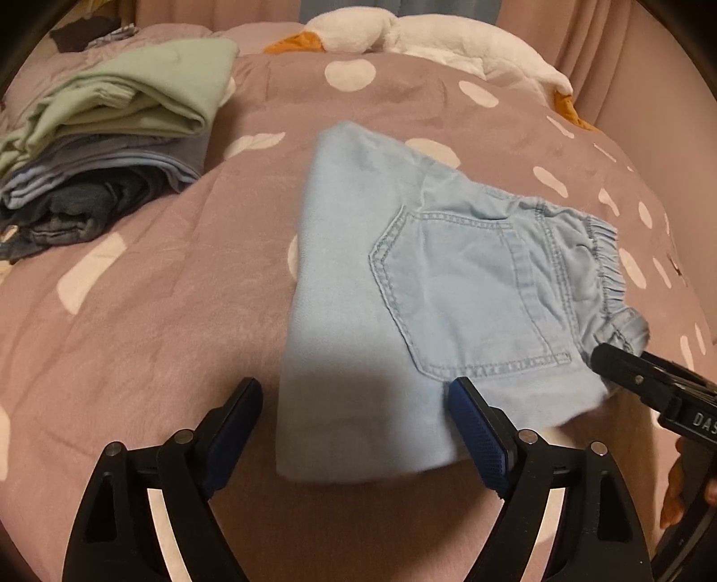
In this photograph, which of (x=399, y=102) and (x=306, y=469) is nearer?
(x=306, y=469)

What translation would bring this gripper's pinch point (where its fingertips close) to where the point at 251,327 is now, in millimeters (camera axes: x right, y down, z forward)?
(-53, -24, 2)

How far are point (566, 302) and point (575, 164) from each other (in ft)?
1.291

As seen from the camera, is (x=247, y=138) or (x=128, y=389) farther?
(x=247, y=138)

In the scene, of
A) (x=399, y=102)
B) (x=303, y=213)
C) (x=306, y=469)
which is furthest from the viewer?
(x=399, y=102)

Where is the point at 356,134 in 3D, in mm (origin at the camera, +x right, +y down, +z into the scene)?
(0, -110, 153)

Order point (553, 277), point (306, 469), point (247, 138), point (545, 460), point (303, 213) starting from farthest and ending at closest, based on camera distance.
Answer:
point (247, 138) → point (553, 277) → point (303, 213) → point (306, 469) → point (545, 460)

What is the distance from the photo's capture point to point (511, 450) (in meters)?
0.063

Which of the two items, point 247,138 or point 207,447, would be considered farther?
point 247,138

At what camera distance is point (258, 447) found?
10.1cm

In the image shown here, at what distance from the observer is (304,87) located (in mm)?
266

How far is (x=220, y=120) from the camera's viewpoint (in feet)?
0.811

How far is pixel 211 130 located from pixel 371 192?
0.774 feet

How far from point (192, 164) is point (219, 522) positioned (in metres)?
0.250

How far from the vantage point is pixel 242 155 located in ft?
0.681

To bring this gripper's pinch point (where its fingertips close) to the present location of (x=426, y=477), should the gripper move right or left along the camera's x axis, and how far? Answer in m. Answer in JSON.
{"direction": "right", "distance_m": 0.031}

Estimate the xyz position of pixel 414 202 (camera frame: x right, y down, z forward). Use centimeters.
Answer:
(3.4, -6.1, 15.2)

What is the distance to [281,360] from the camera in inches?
4.96

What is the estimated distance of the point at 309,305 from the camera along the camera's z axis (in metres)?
0.104

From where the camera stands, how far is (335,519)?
8.9 cm

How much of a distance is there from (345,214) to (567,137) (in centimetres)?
49.9

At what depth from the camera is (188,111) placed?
0.126 m

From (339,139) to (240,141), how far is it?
0.154m

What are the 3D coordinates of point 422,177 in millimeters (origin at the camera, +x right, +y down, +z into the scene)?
(42, -83, 162)

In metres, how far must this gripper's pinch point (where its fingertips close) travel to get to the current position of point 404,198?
0.102

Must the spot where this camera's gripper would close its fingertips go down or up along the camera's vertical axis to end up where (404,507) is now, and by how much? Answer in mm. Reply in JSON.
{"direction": "down", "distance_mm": 51}

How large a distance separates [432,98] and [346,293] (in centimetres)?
33.9
